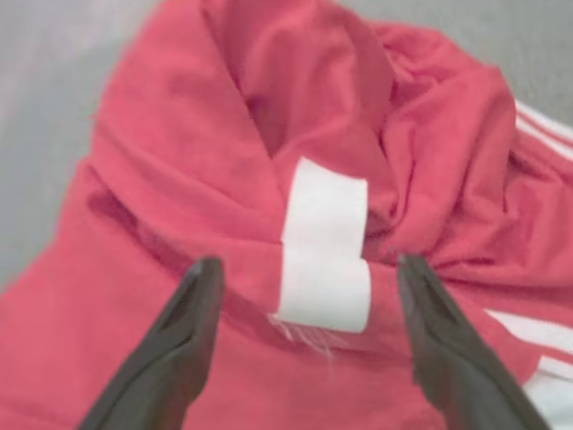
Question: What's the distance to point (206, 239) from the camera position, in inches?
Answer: 5.8 inches.

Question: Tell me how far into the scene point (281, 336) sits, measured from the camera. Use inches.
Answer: About 5.6 inches.

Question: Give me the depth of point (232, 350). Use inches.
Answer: Looks like 5.8 inches.

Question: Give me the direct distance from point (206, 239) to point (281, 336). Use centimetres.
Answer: Around 4.0 centimetres, point to point.

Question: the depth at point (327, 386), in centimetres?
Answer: 14.1 centimetres or so.

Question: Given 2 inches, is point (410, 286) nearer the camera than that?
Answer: No.

